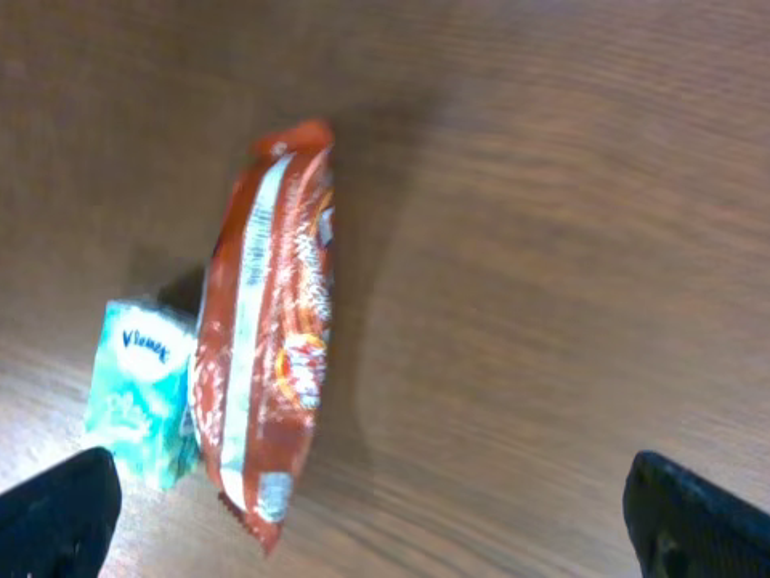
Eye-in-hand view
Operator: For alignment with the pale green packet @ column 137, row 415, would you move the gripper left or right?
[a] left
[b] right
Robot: a
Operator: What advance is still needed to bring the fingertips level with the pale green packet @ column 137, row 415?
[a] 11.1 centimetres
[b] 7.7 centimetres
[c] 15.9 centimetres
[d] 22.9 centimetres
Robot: a
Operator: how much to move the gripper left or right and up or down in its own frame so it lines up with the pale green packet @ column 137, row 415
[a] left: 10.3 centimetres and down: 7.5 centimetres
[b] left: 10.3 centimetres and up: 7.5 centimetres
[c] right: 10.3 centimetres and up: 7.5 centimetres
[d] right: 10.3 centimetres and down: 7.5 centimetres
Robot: a
